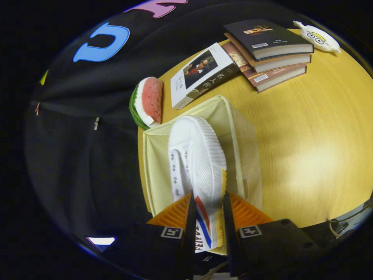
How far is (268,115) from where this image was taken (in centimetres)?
25.2

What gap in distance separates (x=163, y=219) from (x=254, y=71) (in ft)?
1.196

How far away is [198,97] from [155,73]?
488mm

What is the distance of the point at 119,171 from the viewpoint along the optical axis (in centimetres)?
92.0

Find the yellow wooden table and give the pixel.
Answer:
(323, 136)

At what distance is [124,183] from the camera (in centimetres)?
90.8

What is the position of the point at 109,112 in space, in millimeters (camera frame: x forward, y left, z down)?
(897, 652, -259)

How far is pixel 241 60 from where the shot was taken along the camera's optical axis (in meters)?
0.272

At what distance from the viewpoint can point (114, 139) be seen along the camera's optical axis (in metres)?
0.969

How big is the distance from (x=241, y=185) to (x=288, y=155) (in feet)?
0.594

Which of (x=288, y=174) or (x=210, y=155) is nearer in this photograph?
(x=210, y=155)

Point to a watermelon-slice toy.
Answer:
(148, 101)

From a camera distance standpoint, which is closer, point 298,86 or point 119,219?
point 298,86

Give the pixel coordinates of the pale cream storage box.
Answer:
(244, 147)

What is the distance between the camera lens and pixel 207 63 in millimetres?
320

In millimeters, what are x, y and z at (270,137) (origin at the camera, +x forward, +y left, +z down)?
(244, -189, -10)

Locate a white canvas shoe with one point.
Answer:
[196, 155]

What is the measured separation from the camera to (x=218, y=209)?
11.2cm

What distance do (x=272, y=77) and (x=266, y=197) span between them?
13.12 inches

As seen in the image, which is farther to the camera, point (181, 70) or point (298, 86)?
point (181, 70)

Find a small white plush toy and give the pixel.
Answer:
(318, 37)

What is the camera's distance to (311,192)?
0.491ft

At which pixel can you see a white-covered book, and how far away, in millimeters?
(201, 76), 331 millimeters
